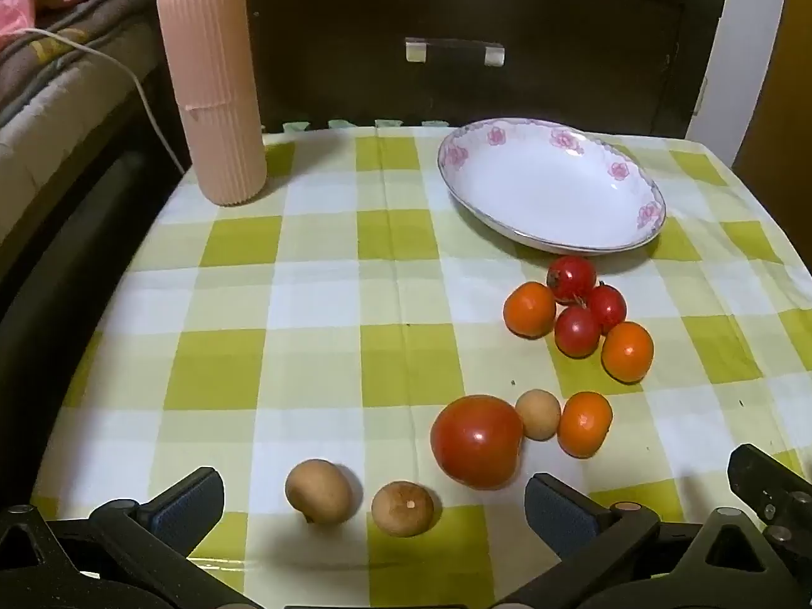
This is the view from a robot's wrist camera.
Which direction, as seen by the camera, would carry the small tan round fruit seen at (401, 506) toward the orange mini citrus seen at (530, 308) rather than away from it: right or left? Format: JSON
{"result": "right"}
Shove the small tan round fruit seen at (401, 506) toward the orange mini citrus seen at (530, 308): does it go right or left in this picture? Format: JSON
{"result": "right"}
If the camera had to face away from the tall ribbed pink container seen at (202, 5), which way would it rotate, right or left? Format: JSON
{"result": "right"}
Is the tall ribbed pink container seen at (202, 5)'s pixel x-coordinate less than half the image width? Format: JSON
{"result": "yes"}
